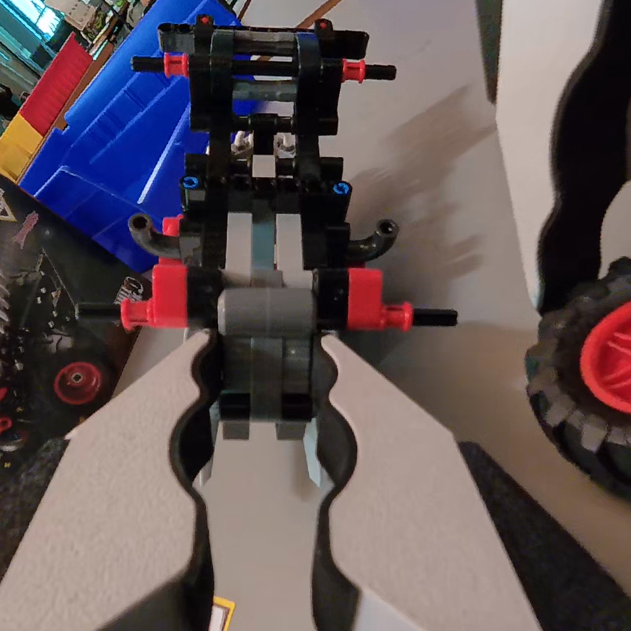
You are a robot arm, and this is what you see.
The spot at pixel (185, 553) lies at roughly 68 mm from the camera.
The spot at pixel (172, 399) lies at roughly 102 mm from the camera.
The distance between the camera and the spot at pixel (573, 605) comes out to 67 mm.
